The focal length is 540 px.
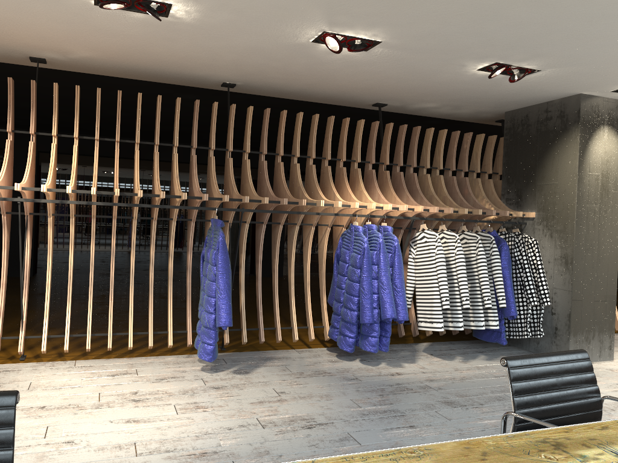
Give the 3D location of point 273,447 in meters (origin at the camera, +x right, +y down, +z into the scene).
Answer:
(-0.21, 1.34, 3.19)

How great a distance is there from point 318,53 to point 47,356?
3710 mm

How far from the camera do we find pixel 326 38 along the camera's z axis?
13.7 feet

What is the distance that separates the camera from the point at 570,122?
559 cm

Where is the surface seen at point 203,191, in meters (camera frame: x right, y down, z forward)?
(-2.42, -0.71, 12.20)

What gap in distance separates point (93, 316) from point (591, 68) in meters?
6.26

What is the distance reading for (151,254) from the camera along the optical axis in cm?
525

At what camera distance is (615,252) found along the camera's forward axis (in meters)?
5.69

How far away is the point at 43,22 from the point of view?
404 centimetres

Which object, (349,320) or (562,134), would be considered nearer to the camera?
(349,320)

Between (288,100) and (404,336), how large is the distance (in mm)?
3338

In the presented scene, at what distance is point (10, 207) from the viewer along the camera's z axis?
492 centimetres

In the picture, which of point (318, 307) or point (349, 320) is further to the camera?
point (318, 307)

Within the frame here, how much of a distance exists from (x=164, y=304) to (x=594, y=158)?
6.07 metres

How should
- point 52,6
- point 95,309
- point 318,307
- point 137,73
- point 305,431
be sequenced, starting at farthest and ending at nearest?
point 318,307
point 95,309
point 137,73
point 52,6
point 305,431

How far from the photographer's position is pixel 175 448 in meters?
3.12

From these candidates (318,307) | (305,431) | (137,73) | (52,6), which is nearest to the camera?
(305,431)

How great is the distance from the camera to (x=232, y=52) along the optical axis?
4608 millimetres

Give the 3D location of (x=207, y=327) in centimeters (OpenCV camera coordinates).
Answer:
(-87, 90, 460)

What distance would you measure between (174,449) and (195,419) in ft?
1.51

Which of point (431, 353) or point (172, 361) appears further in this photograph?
point (431, 353)

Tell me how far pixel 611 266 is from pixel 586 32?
9.53 feet

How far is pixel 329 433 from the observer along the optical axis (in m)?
3.44
